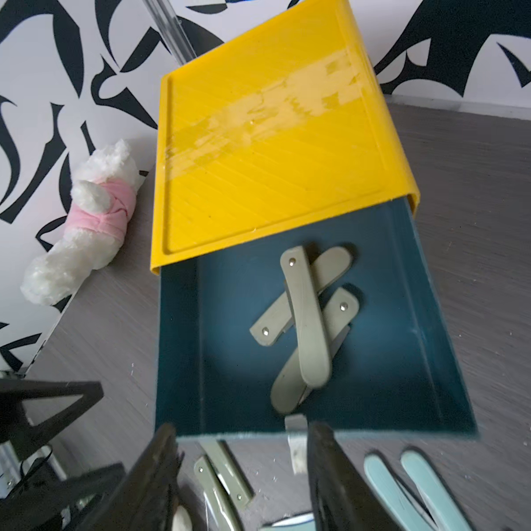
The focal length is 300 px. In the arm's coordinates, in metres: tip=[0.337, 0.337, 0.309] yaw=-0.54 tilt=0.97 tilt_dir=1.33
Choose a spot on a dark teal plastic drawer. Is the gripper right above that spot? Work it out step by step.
Dark teal plastic drawer: pixel (218, 366)
Where the gripper would land: (355, 424)
Gap right in the picture: about -0.082 m
Gap up in the picture: about 0.041 m
Picture right, in the arm's axes = (cos(yaw), sin(yaw)) = (cos(-0.54), sin(-0.54)) = (0.858, -0.514)
Picture up, in the arm's axes = (-sin(yaw), cos(yaw)) = (0.514, 0.858)
Move = gap right * picture right + gap up * picture up = -0.082 * (0.858, -0.514) + 0.041 * (0.514, 0.858) = (-0.049, 0.077) m
Target = tip + move = (0.337, 0.337) + (-0.049, 0.077) = (0.288, 0.414) m
Distance to move = sqrt((-0.049)^2 + 0.077^2) = 0.091 m
Lined up (within 0.02 m)? 0.091 >= 0.02, so no
